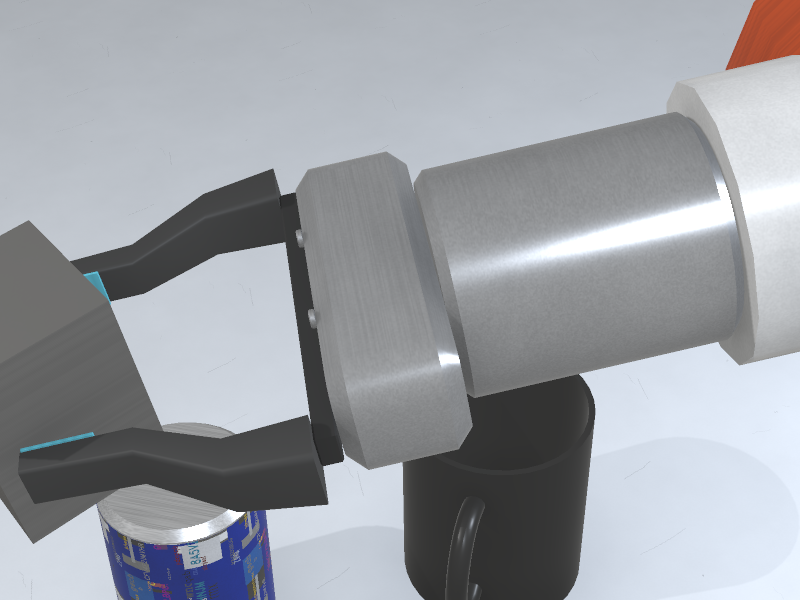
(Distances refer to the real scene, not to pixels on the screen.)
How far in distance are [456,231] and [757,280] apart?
7.5 cm

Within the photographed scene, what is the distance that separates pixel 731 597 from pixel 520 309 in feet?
1.305

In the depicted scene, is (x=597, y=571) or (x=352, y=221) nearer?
(x=352, y=221)

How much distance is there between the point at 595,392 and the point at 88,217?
1.254ft

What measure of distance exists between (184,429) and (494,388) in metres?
0.296

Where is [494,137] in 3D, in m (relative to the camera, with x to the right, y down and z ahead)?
(0.071, -0.123, 1.025)

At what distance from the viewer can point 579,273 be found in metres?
0.339

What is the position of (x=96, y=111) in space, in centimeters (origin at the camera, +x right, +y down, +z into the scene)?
(-23.8, -14.8, 106.2)

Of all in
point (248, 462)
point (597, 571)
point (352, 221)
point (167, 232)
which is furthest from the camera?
point (597, 571)

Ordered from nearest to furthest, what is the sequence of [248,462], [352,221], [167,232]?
[248,462]
[352,221]
[167,232]

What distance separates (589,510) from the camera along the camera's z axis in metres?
0.730

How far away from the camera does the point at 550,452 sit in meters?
0.701

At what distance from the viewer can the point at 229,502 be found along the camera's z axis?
32.9 cm

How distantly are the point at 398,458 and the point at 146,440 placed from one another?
0.063 metres

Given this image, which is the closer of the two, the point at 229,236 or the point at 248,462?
the point at 248,462

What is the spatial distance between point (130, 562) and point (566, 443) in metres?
0.226

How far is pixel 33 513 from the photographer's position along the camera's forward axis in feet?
1.182

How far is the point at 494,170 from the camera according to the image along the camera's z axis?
0.352 meters

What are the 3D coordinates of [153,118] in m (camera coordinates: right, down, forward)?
(-0.192, -0.141, 1.053)

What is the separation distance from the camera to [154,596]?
1.973 feet

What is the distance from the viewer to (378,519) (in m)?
0.727

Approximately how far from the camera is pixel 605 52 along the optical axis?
3.693ft

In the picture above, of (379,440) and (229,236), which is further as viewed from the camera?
(229,236)
